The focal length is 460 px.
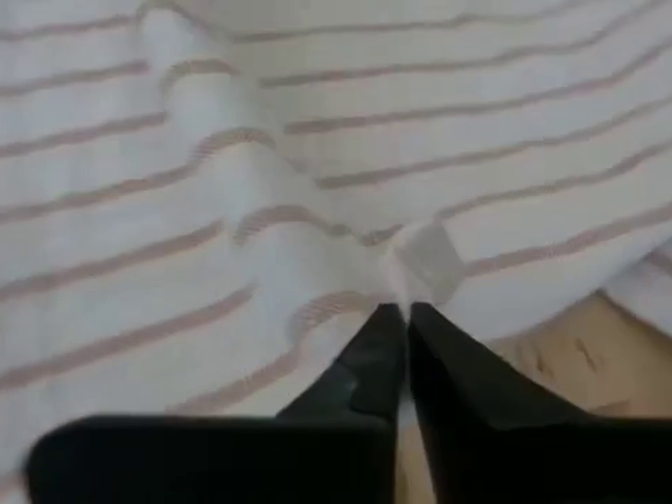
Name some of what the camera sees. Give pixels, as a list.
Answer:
- cloth (399, 273)

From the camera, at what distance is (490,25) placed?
25.9 cm

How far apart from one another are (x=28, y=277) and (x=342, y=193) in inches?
5.14

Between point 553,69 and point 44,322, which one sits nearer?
point 44,322

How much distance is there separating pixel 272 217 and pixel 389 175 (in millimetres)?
66

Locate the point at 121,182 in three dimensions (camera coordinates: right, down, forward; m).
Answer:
(-0.092, -0.030, 0.200)

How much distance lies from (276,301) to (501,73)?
181 mm

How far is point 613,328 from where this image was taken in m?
0.194

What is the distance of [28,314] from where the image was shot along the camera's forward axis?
0.587ft

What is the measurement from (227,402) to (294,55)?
17.3 cm

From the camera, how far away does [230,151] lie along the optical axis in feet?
0.640

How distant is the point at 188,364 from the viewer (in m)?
0.175

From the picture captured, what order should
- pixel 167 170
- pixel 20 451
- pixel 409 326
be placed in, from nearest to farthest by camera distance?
1. pixel 409 326
2. pixel 20 451
3. pixel 167 170

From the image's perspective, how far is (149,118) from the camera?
0.696 ft

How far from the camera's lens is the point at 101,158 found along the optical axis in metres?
0.205

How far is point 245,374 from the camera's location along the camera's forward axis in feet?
0.567

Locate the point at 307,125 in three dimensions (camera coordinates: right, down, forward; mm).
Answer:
(-14, -62, 222)
